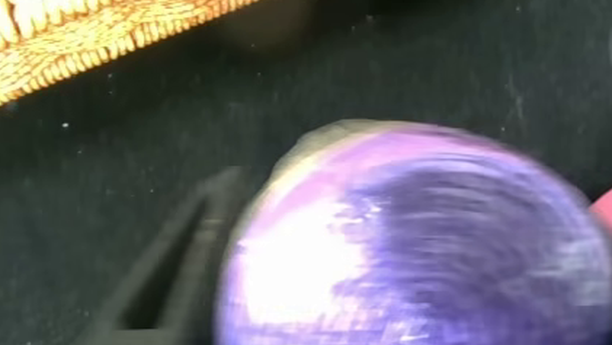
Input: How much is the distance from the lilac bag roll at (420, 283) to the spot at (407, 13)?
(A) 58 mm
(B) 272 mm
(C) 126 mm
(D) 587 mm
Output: (C)
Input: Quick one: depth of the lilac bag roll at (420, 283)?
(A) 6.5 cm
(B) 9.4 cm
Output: (A)
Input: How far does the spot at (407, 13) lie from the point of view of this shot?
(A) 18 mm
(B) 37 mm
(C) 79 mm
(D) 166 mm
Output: (D)
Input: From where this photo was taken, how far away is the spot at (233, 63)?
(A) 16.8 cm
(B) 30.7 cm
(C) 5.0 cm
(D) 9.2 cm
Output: (A)
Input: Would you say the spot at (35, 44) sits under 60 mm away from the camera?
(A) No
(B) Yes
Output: (A)
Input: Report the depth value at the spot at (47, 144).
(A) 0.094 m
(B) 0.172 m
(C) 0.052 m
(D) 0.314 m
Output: (B)
